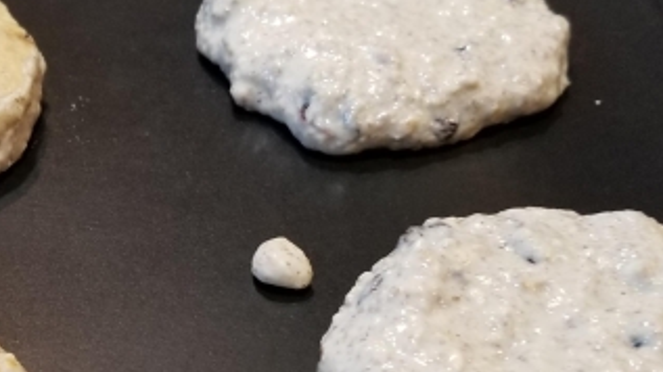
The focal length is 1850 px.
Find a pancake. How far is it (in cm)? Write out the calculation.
Position in the image: (381, 44)
Endpoints: (197, 28), (565, 57)
Span in pixels = √((565 - 197)² + (57 - 28)²) = 369 px
True span ≈ 11.1 cm
Depth = focal length · true span / span in pixels = 1850 · 11.1 / 369 = 55.7 cm
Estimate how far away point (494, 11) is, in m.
0.57
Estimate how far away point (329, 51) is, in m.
0.55
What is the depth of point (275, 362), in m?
0.49
